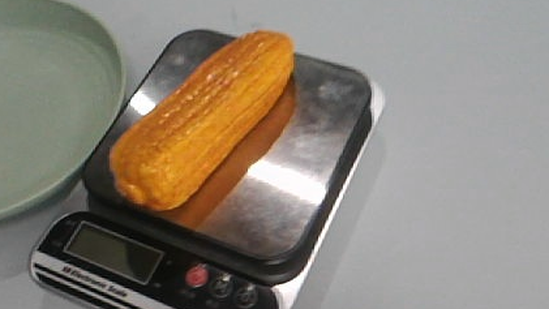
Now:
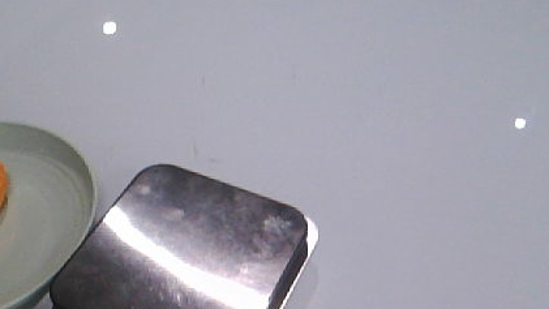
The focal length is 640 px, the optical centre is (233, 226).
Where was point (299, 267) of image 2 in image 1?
[364, 137]
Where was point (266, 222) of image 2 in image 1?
[323, 88]
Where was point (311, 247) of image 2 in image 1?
[376, 113]
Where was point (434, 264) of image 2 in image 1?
[520, 125]
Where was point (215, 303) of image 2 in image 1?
[269, 182]
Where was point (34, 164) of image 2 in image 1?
[55, 40]
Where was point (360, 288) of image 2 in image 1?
[433, 159]
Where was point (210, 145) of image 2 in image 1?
[250, 6]
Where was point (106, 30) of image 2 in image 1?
out of view
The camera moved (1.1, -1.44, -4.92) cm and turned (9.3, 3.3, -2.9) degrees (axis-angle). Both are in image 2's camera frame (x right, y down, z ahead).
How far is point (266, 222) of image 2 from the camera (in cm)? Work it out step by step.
In image 1: (323, 88)
Lens distortion: small
Without the rotation = (323, 88) rotated by (-9.3, -3.3, 2.9) degrees = (288, 198)
Shift in y = 198 - 222 = -24 px
Pixels from centre = 198 - 226 = -28 px
Depth = (focal length * move down - pixels from centre * move ahead) / shift = (640 * (-1.44) - (-28) * (-4.92)) / (-24) = (-921.6 - 137.76) / (-24) = -1059.36 / (-24) = 44.1 cm
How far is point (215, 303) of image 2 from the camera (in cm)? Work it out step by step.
In image 1: (269, 182)
Lens distortion: small
Without the rotation = (269, 182) rotated by (-9.3, -3.3, 2.9) degrees = (232, 287)
Shift in x = 232 - 215 = 17 px
Pixels from centre = 232 - 233 = -1 px
Depth = (focal length * move right - pixels from centre * move ahead) / shift = (640 * 1.1 - (-1) * (-4.92)) / 17 = (704 - 4.92) / 17 = 699.08 / 17 = 41.1 cm
